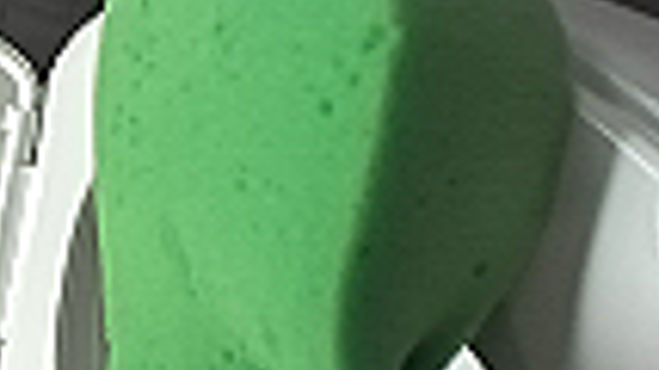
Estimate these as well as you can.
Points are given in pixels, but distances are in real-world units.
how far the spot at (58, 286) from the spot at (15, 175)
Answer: 3.8 inches
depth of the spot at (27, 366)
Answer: 13.9 inches
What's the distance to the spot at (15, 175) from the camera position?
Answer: 14.6 inches
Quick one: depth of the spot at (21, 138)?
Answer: 14.7 inches
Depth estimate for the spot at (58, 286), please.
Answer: 13.4 inches
